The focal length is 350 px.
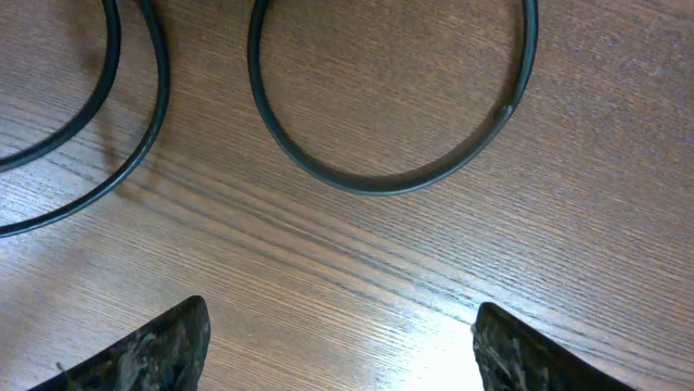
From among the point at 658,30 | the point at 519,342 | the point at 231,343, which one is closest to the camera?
the point at 519,342

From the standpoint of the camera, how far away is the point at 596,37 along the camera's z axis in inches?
6.22

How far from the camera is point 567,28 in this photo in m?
0.158

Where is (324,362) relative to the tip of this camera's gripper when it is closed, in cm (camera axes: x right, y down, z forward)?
(-1.1, 6.7, 11.7)

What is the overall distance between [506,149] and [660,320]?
0.127 m

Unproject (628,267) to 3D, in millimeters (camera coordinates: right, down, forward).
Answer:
(148, 38, 181)

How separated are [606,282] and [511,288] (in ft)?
0.160

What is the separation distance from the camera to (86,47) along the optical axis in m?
0.180

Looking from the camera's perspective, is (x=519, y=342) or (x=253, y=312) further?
(x=253, y=312)

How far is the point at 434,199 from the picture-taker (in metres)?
0.182

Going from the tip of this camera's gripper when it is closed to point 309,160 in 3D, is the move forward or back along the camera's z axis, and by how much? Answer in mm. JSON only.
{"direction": "forward", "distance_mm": 88}

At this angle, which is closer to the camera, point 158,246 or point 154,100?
point 154,100

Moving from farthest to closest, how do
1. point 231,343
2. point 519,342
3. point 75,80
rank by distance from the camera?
point 231,343 > point 75,80 > point 519,342

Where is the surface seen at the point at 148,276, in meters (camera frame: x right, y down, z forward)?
(-0.117, 0.049, 0.209)

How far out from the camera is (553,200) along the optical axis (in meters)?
0.176

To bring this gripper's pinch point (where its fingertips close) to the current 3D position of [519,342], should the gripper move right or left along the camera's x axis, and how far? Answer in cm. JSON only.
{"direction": "right", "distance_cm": 3.6}

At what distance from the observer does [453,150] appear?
175 millimetres

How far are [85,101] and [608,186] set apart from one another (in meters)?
0.274

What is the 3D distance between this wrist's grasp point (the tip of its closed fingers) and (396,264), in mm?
102

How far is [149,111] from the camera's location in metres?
0.185

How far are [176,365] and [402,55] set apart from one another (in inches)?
5.98

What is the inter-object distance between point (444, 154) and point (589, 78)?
0.242 feet

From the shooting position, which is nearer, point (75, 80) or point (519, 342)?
point (519, 342)

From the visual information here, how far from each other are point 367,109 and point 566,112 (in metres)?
0.095

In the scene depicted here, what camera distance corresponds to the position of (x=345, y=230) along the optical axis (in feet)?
0.625

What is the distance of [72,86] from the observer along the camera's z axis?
0.186 meters

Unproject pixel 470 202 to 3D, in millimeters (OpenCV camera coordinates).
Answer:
(65, 4, 180)
